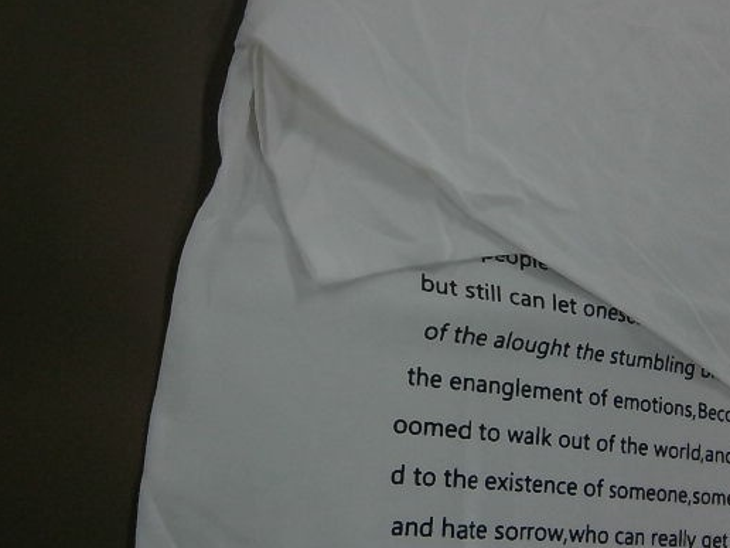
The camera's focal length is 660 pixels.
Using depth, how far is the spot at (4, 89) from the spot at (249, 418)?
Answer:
~16.7 cm
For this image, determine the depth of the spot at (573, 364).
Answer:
~33.6 cm
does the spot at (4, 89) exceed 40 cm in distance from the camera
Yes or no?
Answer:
no
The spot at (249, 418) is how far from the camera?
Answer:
~27.9 cm
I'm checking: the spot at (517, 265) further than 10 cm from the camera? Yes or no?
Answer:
yes
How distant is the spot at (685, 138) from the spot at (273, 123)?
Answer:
~23.7 cm
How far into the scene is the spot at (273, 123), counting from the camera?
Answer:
~29.9 cm
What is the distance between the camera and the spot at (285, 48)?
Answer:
~30.6 cm
